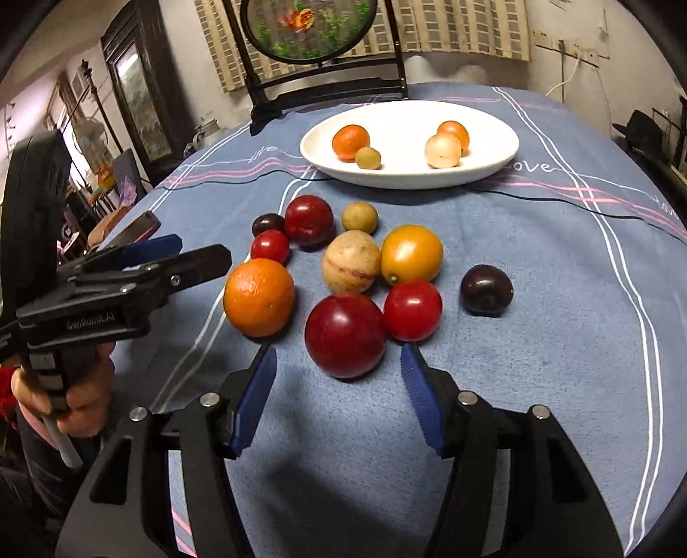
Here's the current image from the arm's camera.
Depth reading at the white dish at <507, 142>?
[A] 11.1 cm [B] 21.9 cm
B

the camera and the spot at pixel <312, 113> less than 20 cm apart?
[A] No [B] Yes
A

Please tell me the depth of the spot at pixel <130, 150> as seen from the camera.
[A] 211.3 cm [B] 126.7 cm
B

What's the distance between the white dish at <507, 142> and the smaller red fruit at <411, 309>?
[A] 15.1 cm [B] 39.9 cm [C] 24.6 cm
C

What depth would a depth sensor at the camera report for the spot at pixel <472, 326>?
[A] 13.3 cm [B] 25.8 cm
A

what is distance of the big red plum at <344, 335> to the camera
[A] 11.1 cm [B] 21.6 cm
A

